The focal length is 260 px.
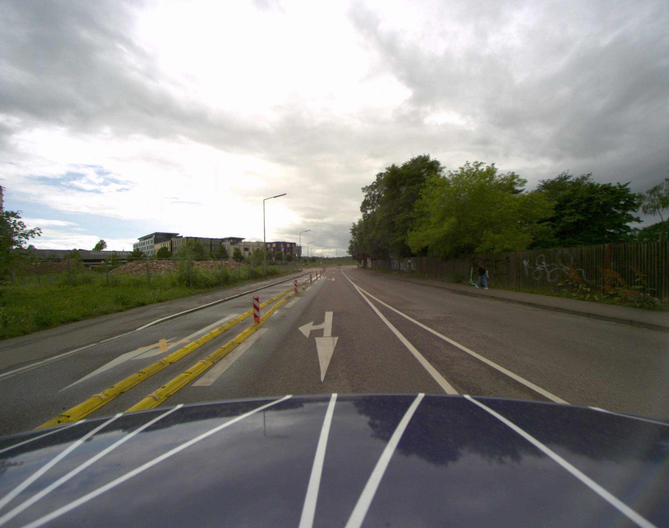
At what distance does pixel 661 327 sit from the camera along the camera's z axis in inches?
247

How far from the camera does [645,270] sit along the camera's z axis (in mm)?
8055

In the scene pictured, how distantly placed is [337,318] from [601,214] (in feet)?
201

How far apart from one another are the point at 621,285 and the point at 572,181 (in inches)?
2367

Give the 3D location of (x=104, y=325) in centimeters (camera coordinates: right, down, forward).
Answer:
(-662, 177, 743)

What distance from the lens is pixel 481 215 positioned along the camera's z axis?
660 inches

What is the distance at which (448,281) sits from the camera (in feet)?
63.9

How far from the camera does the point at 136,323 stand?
7.56 meters

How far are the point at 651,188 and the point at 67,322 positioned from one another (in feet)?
276

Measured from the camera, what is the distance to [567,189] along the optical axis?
168 ft

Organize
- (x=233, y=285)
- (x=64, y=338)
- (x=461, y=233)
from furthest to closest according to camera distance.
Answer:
(x=233, y=285) → (x=461, y=233) → (x=64, y=338)

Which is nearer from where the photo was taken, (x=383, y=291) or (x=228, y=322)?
(x=228, y=322)

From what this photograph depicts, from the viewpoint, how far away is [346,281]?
945 inches

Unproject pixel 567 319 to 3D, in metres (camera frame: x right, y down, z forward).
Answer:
(7.13, 1.68, 7.83)

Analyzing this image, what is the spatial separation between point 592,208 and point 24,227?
69426 millimetres

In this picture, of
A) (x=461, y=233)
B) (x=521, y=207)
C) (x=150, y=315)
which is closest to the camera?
(x=150, y=315)

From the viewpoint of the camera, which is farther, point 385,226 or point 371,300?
point 385,226

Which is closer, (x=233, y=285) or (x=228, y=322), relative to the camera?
(x=228, y=322)

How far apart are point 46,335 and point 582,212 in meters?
67.4

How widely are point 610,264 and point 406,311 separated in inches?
292

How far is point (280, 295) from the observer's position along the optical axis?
14.2 m

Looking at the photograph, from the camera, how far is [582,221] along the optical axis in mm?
52857

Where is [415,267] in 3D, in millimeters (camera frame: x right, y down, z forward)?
(8366, 425, 26430)
